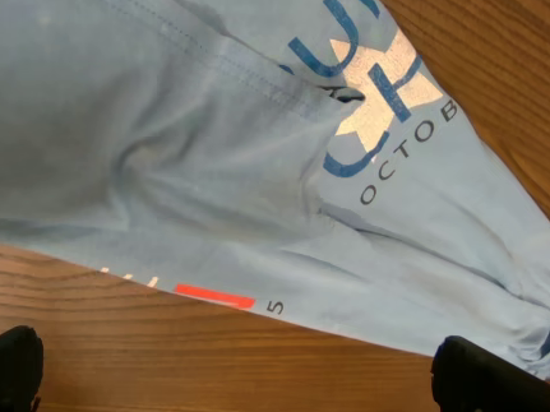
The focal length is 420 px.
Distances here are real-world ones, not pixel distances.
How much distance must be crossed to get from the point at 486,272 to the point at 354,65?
25.2 centimetres

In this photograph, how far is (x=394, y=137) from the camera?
275 millimetres

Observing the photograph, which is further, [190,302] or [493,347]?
[493,347]

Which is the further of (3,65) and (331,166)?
(331,166)

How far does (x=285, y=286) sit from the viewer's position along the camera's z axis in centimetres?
29.4

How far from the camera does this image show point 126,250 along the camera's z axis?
22.6cm

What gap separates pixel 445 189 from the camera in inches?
12.55

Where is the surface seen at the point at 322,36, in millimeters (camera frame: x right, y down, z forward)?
(24, -89, 220)

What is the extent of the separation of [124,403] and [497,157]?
1.069 feet

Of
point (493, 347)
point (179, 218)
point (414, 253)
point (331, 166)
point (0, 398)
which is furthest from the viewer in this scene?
point (493, 347)

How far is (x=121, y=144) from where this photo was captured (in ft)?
0.651

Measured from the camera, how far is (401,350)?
40.2 centimetres

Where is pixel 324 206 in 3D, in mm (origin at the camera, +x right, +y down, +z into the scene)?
(32, 0, 276)

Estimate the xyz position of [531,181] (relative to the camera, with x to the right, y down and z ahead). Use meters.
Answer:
(0.214, -0.020, 0.365)

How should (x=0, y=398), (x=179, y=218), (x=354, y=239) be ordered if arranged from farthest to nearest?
(x=354, y=239), (x=179, y=218), (x=0, y=398)

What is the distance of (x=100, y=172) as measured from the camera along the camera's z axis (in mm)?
200

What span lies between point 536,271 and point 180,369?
354mm

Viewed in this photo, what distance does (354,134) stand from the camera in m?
0.259

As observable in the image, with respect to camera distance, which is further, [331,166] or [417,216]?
[417,216]

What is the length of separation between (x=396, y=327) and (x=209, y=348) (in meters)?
0.174

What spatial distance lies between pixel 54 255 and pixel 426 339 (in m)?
0.342

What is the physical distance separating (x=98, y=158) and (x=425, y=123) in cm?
20.5

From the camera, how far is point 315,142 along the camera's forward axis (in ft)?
0.813
